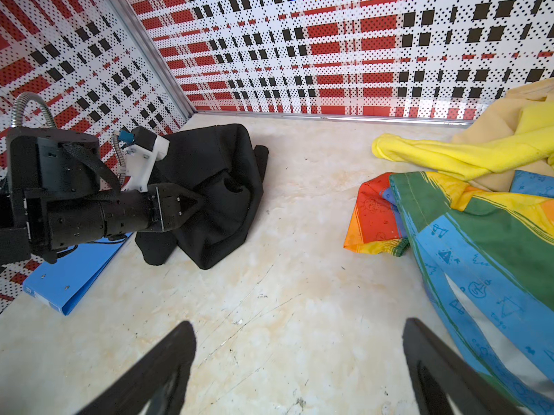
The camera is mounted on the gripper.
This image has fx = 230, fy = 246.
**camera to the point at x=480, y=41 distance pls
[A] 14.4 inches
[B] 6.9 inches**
A

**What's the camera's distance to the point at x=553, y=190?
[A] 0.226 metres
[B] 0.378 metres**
A

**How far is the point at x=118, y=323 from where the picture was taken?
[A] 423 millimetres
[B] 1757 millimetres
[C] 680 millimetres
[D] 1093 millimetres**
A

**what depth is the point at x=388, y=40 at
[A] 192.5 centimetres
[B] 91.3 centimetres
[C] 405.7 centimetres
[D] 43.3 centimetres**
D

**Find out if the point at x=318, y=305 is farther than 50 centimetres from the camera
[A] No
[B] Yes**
A

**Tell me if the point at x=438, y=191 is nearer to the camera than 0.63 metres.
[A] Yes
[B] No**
A

